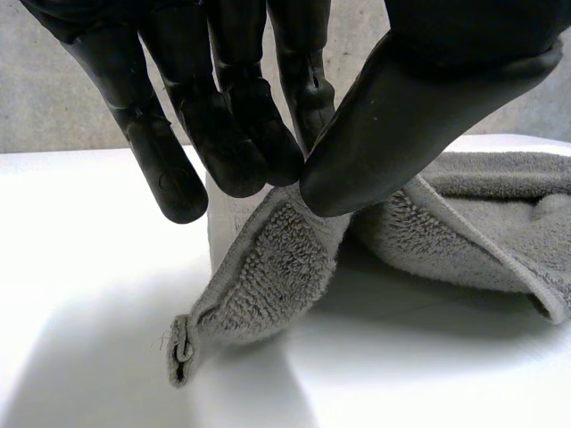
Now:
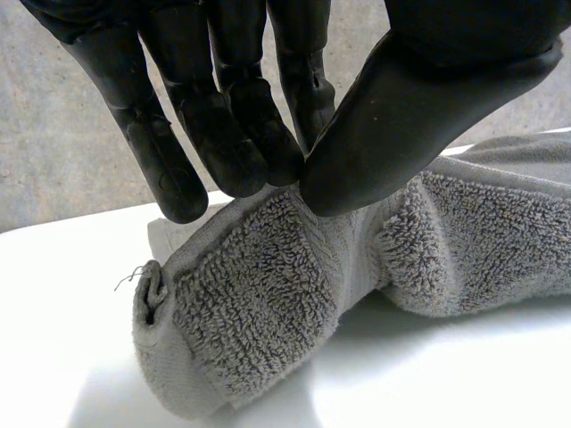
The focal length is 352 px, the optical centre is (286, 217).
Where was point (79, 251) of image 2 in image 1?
[17, 182]
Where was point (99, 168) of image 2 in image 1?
[49, 108]
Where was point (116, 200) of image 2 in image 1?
[65, 141]
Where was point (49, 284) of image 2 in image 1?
out of view
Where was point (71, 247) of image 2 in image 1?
[10, 177]
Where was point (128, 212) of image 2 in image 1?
[75, 154]
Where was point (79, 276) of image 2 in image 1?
[11, 202]
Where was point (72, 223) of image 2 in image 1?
[17, 157]
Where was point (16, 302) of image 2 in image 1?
out of view
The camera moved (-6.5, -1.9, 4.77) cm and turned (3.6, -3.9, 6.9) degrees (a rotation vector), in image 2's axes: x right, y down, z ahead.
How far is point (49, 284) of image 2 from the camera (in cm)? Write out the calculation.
In image 1: out of view, so can't triangulate
Depth: about 35.5 cm
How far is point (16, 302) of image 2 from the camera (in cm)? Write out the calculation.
In image 1: out of view, so can't triangulate
Depth: about 33.0 cm
